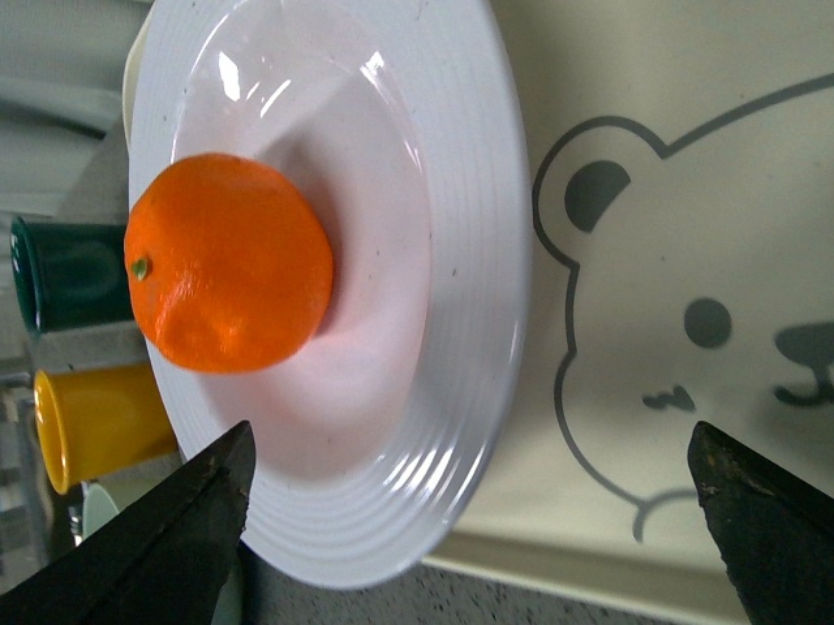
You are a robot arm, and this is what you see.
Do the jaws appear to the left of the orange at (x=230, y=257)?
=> No.
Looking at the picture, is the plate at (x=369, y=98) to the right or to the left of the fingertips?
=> Left.
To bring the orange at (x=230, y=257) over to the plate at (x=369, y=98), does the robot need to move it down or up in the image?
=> Up.
